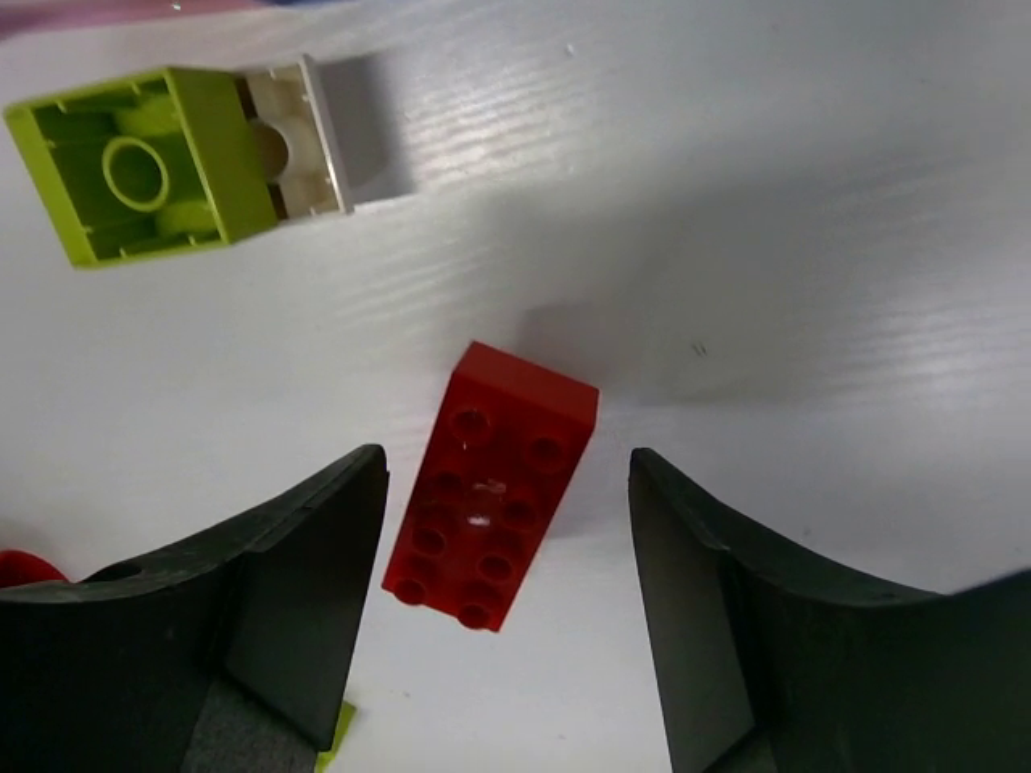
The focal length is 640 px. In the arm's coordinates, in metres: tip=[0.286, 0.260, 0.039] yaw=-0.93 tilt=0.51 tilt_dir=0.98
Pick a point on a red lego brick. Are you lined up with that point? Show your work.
Red lego brick: at (513, 427)
Spot straight below the gripper: (504, 463)
Error right in the image ≈ 0.006 m
Error up in the image ≈ 0.019 m
Image right, in the arm's axes = (cos(yaw), sin(yaw)) = (cos(-0.93), sin(-0.93)) = (0.598, -0.802)
Image up, in the arm's axes = (-sin(yaw), cos(yaw)) = (0.802, 0.598)
Move = error right × image right + error up × image up = 0.006 × (0.598, -0.802) + 0.019 × (0.802, 0.598) = (0.019, 0.007) m
New position = tip + move = (0.286, 0.260) + (0.019, 0.007) = (0.305, 0.267) m
Distance to move = √(0.019² + 0.007²) = 0.02025 m
Lined up (within 0.02 m)? 0.02025 ≥ 0.02, so no
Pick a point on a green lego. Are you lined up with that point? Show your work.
Green lego: at (145, 161)
Spot straight below the gripper: (504, 463)
Error right in the image ≈ -0.068 m
Error up in the image ≈ 0.067 m
Image right, in the arm's axes = (cos(yaw), sin(yaw)) = (cos(-0.93), sin(-0.93)) = (0.598, -0.802)
Image up, in the arm's axes = (-sin(yaw), cos(yaw)) = (0.802, 0.598)
Move = error right × image right + error up × image up = -0.068 × (0.598, -0.802) + 0.067 × (0.802, 0.598) = (0.013, 0.095) m
New position = tip + move = (0.286, 0.260) + (0.013, 0.095) = (0.299, 0.355) m
Distance to move = √(0.013² + 0.095²) = 0.096 m
Lined up (within 0.02 m)? 0.096 ≥ 0.02, so no
